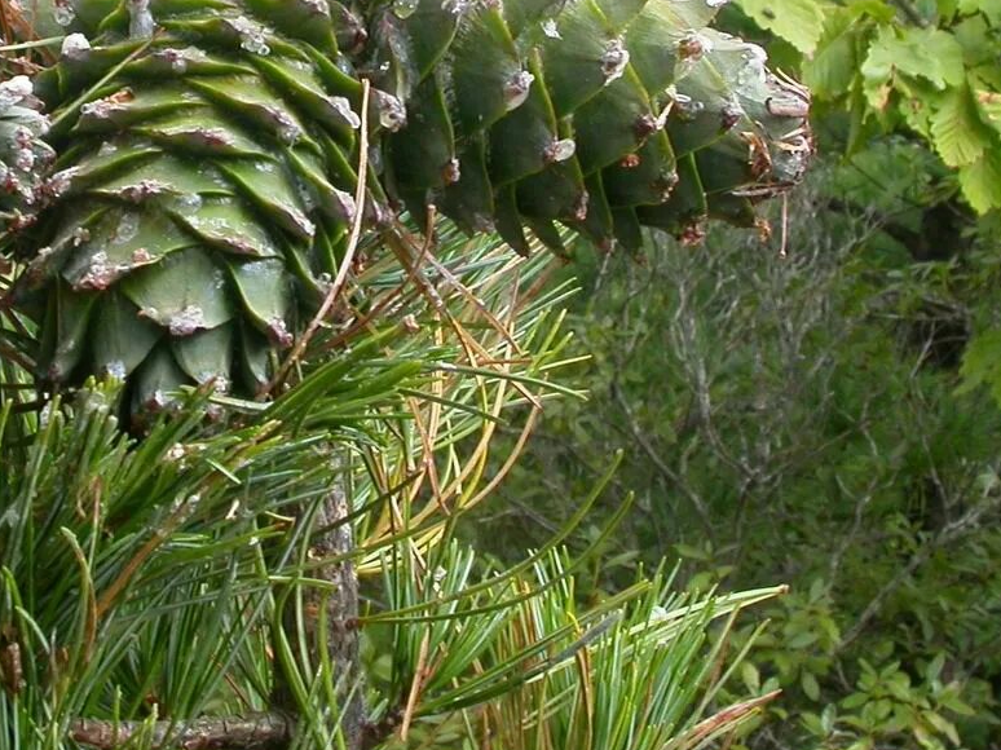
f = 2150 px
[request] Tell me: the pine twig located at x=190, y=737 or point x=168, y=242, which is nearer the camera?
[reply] point x=168, y=242
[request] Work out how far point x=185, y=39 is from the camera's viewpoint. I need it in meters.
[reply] 0.500
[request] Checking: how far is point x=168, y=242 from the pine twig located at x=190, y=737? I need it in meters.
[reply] 0.184
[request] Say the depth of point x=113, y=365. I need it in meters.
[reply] 0.465
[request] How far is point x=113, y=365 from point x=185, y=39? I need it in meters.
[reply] 0.081
